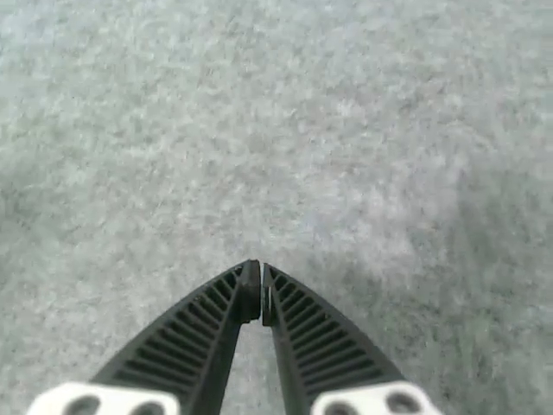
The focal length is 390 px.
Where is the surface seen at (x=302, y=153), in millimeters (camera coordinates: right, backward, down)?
(8, -193, -27)

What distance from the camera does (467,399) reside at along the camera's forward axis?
0.480 ft

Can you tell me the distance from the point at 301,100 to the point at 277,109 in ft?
0.045

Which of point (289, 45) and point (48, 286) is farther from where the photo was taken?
point (289, 45)

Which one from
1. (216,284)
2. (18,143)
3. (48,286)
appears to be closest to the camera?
(216,284)

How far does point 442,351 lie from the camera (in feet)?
0.503

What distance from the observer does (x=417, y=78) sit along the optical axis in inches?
8.28

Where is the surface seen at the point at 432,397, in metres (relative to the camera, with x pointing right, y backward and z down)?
(0.055, -0.147, 0.071)

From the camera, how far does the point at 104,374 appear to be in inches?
3.14

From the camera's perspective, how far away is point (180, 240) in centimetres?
17.7

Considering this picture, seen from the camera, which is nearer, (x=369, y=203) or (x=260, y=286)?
(x=260, y=286)

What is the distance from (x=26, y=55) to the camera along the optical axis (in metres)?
0.227

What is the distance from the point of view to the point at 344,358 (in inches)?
3.49

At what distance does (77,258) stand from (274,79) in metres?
0.133

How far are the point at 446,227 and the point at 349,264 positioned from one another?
4.7 centimetres

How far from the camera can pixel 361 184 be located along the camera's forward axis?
0.185 meters

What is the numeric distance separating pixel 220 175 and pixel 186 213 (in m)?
0.025

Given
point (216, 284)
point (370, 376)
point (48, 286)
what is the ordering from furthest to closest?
point (48, 286) → point (216, 284) → point (370, 376)

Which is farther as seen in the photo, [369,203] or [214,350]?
[369,203]

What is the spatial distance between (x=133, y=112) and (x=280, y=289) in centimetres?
13.9

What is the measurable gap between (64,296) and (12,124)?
0.341ft

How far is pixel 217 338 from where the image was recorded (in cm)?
9.6

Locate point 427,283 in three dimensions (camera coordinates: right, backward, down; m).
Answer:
(0.060, -0.165, 0.032)
